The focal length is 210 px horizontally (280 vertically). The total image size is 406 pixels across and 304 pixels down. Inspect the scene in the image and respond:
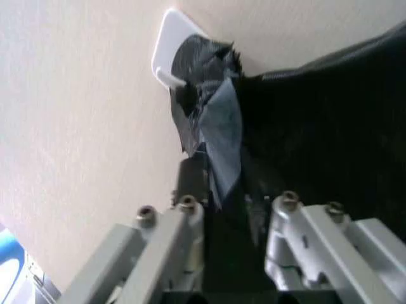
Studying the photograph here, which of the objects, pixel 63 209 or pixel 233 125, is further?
pixel 63 209

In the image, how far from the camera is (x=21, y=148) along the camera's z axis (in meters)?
0.377

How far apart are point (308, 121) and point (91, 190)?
0.313 metres

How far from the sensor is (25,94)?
1.033 ft

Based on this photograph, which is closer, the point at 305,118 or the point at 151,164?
the point at 305,118

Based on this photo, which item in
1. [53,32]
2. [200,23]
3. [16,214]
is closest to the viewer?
[200,23]

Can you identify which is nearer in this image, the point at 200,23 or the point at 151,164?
the point at 200,23

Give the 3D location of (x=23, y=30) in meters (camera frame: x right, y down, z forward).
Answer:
(-0.230, -0.119, 0.267)

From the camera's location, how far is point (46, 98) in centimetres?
29.5

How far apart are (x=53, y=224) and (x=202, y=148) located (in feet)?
1.477

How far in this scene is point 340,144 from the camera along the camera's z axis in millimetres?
136

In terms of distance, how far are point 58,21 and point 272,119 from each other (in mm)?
253

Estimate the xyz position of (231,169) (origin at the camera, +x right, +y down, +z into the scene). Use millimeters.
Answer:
(19, 8, 124)

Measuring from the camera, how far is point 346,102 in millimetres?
130

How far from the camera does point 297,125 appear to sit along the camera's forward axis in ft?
0.471

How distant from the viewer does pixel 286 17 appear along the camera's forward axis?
14.0 cm

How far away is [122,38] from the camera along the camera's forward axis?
206mm

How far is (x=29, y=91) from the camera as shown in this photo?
0.307 meters

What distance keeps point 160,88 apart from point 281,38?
4.52 inches

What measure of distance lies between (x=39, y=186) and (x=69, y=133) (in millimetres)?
173

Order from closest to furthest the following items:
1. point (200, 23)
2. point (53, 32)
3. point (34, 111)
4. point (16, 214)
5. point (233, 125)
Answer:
point (233, 125) < point (200, 23) < point (53, 32) < point (34, 111) < point (16, 214)

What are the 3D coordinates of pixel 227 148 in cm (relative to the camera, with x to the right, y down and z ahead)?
(1.7, -0.2, 12.5)

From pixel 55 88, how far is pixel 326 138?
0.320 metres
